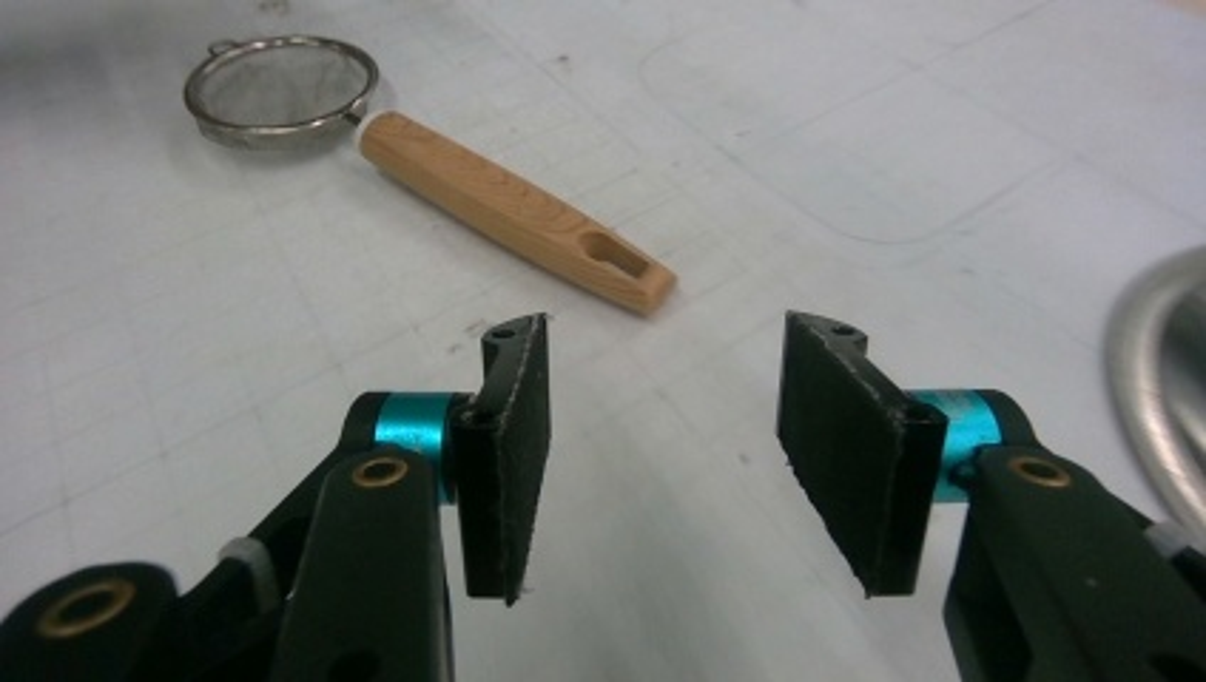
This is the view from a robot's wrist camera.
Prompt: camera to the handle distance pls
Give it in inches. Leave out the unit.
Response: 7.5

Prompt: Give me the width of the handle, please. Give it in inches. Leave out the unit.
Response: 0.8

